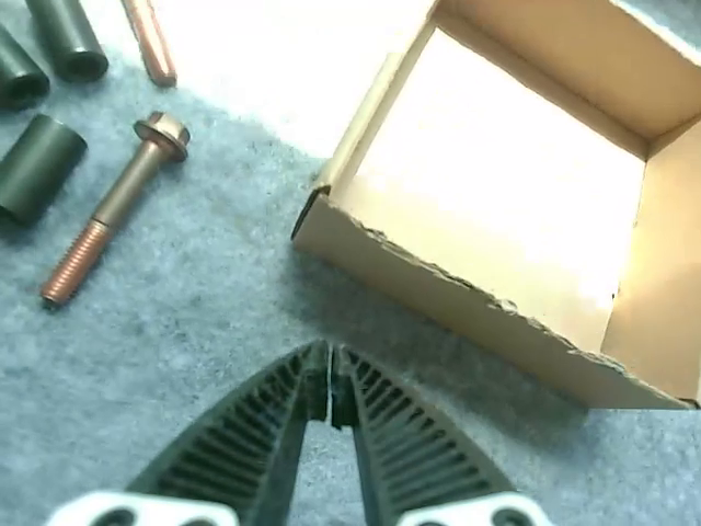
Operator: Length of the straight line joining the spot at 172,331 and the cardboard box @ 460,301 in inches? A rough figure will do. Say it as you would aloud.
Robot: four inches
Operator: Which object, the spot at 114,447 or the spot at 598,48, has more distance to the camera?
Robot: the spot at 598,48
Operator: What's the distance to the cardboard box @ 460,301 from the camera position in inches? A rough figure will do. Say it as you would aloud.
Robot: seven inches
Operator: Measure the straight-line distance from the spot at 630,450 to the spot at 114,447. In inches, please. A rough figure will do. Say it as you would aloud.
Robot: eight inches
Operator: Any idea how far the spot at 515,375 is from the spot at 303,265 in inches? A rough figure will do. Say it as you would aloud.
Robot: four inches
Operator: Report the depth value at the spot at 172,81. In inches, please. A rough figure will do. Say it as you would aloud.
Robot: eight inches
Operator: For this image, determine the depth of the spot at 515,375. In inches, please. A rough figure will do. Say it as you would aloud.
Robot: eight inches
